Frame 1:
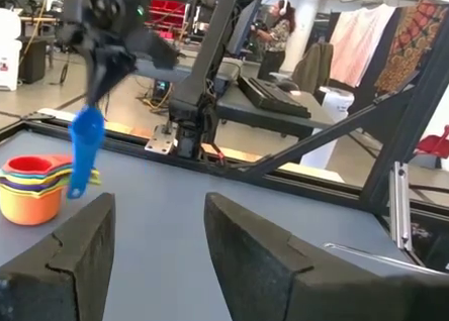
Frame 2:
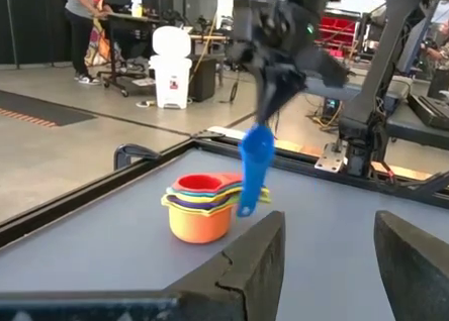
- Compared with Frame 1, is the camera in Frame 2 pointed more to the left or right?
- left
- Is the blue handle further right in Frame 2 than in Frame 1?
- yes
